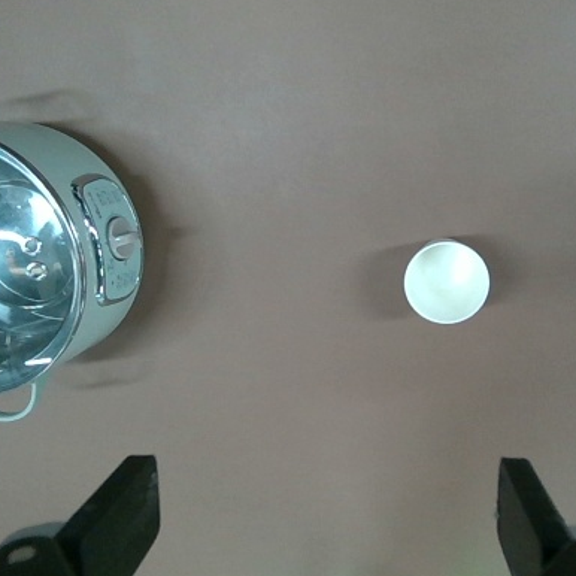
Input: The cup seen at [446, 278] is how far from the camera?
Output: Approx. 54.9 centimeters.
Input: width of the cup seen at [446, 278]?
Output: Approx. 7.6 centimeters.
